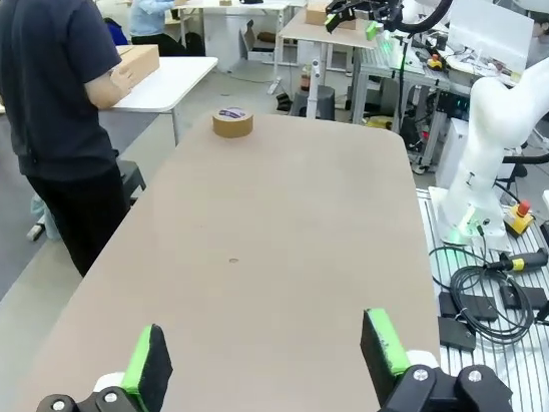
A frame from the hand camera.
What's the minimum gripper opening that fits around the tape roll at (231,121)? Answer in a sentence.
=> The tape roll at (231,121) measures 10 centimetres across.
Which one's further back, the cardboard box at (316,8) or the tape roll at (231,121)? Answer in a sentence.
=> Of the cardboard box at (316,8) and the tape roll at (231,121), the more remote from the camera is the cardboard box.
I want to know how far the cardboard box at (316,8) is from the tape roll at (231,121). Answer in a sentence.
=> The 3D distance between the cardboard box at (316,8) and the tape roll at (231,121) comes to 187 centimetres.
